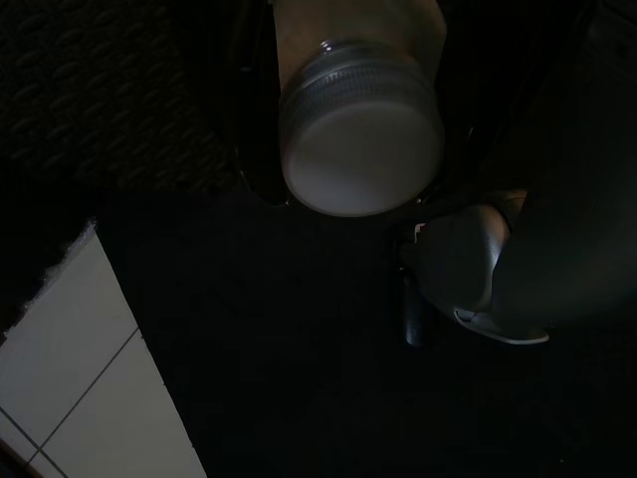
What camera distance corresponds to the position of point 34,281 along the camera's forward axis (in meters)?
0.623

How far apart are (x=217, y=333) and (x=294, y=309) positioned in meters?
0.127

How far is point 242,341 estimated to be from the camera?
61.5cm

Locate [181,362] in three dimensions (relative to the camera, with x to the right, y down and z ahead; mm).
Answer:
(-218, 181, 622)

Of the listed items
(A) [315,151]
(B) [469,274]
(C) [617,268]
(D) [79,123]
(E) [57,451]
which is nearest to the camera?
(A) [315,151]

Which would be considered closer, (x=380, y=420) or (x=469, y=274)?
(x=469, y=274)

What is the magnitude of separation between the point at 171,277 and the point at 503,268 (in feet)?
1.758

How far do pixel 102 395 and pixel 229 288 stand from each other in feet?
0.871

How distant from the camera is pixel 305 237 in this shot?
0.624 meters

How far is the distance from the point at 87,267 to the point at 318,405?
437mm

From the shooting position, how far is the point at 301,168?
0.081 meters

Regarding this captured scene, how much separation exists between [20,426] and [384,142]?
800mm

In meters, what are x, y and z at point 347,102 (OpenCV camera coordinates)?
(0.005, -0.027, 0.072)

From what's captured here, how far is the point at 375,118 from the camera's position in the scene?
0.074 metres

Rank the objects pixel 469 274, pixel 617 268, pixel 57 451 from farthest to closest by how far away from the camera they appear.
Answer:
pixel 57 451, pixel 469 274, pixel 617 268

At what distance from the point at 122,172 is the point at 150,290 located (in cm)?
20.2

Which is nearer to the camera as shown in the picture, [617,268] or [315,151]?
[315,151]

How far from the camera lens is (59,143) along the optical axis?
0.438m

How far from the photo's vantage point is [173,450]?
1.987 ft

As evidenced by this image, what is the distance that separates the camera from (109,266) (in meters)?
0.646

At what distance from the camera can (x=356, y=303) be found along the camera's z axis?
60.8 centimetres

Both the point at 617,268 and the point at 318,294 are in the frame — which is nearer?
the point at 617,268

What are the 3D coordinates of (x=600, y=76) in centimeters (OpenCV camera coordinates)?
(8.4, -5.2, 11.7)
